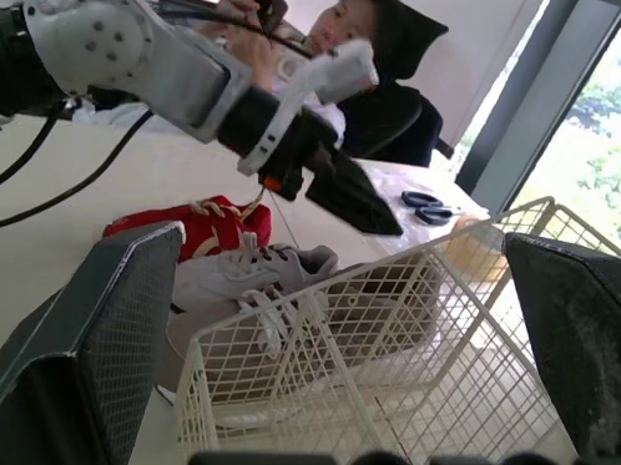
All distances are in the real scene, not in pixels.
Kindly provide the distance between the spot at pixel 218,213 and the spot at pixel 452,354. Answer in a sentence. -> The Euclidean distance from the spot at pixel 218,213 to the spot at pixel 452,354 measures 0.242 meters.
Kindly provide the distance between the spot at pixel 412,170 and the spot at pixel 191,345. Answer in a sentence. -> The Euclidean distance from the spot at pixel 412,170 to the spot at pixel 191,345 measures 0.675 meters.
Kindly provide the distance between the spot at pixel 48,316 and the spot at pixel 40,3. Answer in a sentence. -> The Euclidean distance from the spot at pixel 48,316 to the spot at pixel 40,3 measures 0.297 meters.
For my depth test, please say which of the spot at pixel 48,316 and the spot at pixel 191,345 is the farther object. Answer in a sentence. -> In this photo, of the spot at pixel 48,316 and the spot at pixel 191,345, the more distant one is the spot at pixel 191,345.
Give the depth of the spot at pixel 50,313 relative to the camera. Answer in a sentence. -> The distance from the camera to the spot at pixel 50,313 is 0.064 meters.
Distance of the spot at pixel 218,213 from the lens? Answer in a sentence. -> Seen from the camera, the spot at pixel 218,213 lies at a depth of 0.454 meters.
